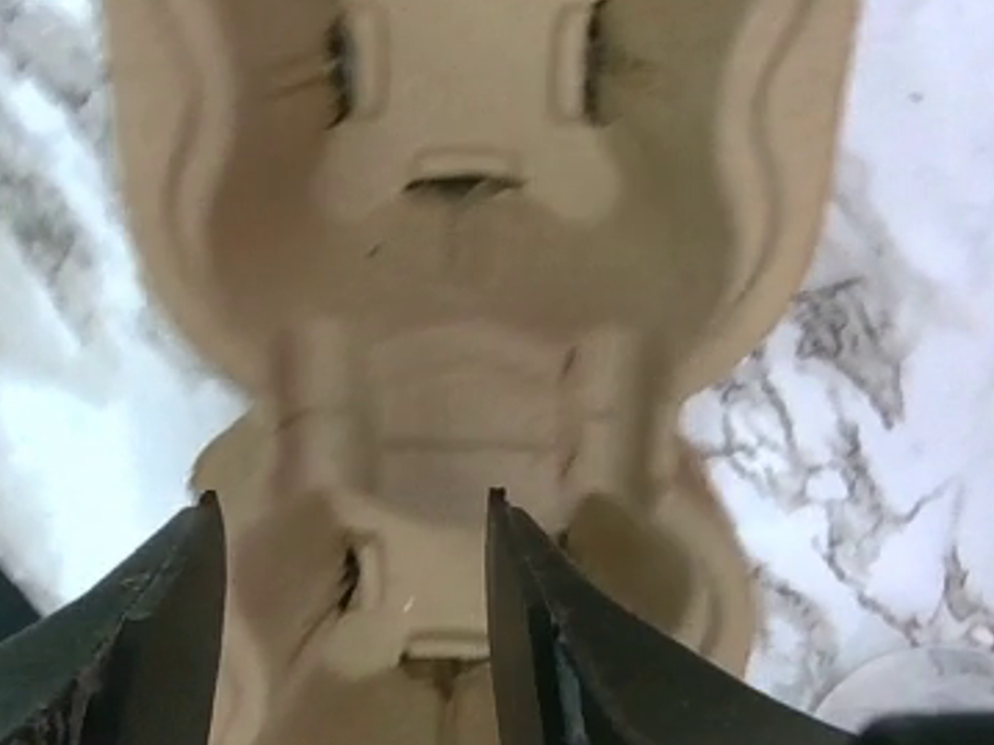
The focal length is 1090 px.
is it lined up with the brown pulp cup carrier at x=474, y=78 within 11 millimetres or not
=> no
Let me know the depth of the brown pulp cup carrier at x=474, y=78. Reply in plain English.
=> It's about 194 millimetres away.
